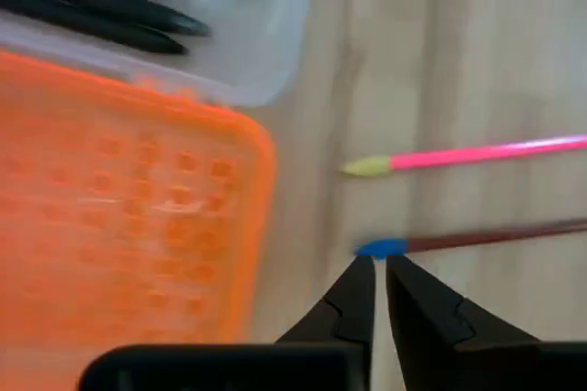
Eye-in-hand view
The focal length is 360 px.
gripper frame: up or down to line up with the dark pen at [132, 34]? up
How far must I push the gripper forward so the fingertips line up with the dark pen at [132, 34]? ~7.3 cm
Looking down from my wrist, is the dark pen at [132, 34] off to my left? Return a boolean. true
